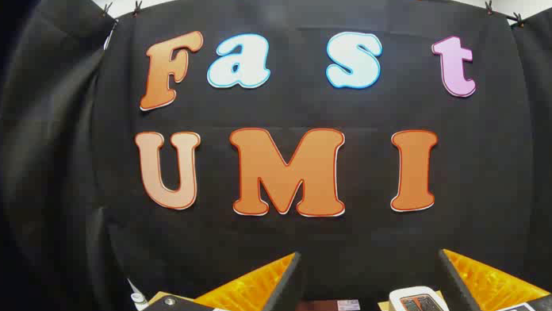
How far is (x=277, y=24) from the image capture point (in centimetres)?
83.7

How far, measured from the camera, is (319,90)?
0.784 meters

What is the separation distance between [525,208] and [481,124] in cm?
43.3

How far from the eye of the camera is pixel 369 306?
0.440m

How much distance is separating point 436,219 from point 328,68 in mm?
667

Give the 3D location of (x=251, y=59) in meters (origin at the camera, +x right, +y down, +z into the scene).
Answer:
(-0.102, -0.364, 0.836)

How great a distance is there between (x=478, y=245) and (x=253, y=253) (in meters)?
0.772

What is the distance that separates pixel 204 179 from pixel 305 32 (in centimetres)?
65.2

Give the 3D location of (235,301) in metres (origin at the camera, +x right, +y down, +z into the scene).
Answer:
(-0.025, 0.072, 0.099)

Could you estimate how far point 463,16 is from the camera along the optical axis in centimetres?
72.8

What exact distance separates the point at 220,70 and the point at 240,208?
522 millimetres

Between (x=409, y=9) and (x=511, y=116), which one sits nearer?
(x=511, y=116)

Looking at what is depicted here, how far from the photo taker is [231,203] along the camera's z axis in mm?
801

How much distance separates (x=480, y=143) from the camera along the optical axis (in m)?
0.680

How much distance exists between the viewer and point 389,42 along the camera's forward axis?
0.763 m

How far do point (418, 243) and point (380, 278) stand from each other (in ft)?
0.594

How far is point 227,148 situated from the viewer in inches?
32.09

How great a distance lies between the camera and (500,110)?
2.217 feet

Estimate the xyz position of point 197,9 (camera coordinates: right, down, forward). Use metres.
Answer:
(-0.403, -0.681, 0.913)
